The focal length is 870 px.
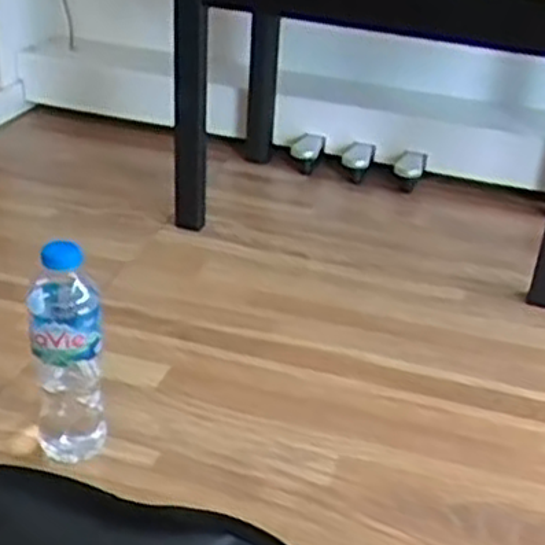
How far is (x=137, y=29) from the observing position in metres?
1.525

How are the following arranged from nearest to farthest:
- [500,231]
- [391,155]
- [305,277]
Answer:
[305,277] → [500,231] → [391,155]

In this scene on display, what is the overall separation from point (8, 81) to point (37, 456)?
3.116ft

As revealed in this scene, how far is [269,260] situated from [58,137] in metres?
0.526

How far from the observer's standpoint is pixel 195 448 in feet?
2.808

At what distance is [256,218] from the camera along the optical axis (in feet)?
4.332

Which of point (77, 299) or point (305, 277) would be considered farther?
point (305, 277)

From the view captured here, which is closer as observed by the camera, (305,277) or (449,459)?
(449,459)

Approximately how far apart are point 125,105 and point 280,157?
0.273m

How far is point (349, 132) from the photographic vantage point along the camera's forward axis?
1456 mm

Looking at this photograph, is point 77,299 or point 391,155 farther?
point 391,155

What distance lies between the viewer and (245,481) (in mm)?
811

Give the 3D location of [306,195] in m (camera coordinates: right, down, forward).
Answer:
(0.055, -0.122, 1.403)

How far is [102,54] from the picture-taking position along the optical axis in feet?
5.110

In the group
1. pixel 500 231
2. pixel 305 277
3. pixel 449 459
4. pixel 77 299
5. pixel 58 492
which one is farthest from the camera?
pixel 500 231

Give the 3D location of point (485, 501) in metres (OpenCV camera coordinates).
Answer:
(0.199, 0.214, 0.807)

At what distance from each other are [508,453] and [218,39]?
2.835ft

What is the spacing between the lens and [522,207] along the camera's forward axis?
138.2cm

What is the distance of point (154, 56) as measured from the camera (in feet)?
4.782

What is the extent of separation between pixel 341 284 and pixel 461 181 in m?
0.389

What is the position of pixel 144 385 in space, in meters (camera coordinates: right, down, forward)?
(-0.137, 0.121, 0.932)

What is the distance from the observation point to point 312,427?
88.0cm

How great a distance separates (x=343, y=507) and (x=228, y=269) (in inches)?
18.10
